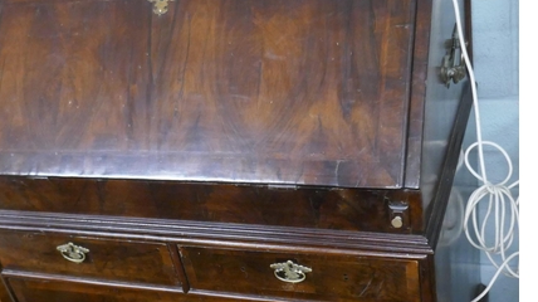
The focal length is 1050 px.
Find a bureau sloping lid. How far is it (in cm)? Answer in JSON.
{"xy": [196, 71], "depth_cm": 195.1}
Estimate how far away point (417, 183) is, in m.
1.76
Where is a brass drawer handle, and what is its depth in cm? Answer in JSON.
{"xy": [290, 272], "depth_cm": 196.8}
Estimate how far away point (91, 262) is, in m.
2.18
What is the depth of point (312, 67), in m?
1.87
